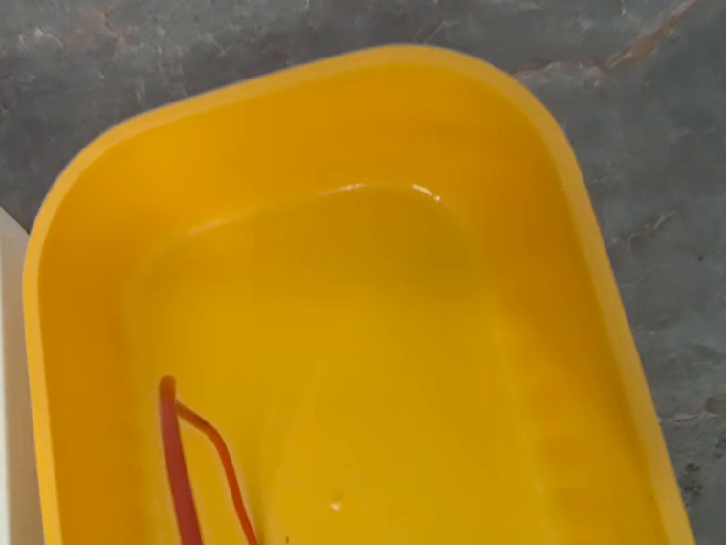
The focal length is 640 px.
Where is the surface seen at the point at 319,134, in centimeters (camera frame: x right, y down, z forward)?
(-1.7, -4.3, 22.4)

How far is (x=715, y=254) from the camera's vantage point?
0.260 m

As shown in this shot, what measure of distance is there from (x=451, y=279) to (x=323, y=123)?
0.072 m

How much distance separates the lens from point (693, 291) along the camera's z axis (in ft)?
0.842

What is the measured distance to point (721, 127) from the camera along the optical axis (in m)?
0.271

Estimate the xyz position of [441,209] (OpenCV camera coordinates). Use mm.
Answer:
(25, -21, 253)

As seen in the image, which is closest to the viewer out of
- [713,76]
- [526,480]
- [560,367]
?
[560,367]

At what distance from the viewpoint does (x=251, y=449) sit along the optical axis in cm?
23.3

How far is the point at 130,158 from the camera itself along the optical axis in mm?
201

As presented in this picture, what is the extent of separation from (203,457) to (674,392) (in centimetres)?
16.3

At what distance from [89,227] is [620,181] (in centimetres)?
19.0

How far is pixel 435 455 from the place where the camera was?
23.6 cm

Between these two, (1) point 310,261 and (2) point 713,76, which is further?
(2) point 713,76

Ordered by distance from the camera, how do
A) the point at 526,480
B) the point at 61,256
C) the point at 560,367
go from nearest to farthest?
the point at 61,256 → the point at 560,367 → the point at 526,480

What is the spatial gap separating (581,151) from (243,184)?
125mm

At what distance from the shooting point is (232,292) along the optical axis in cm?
24.5

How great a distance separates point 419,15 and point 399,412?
5.87 inches

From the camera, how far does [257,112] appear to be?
8.07 inches

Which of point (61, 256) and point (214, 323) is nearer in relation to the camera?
point (61, 256)

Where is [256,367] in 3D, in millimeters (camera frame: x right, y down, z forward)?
(-41, 34, 240)

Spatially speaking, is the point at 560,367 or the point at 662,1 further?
the point at 662,1

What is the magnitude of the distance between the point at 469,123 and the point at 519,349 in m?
0.074

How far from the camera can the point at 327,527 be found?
0.749ft
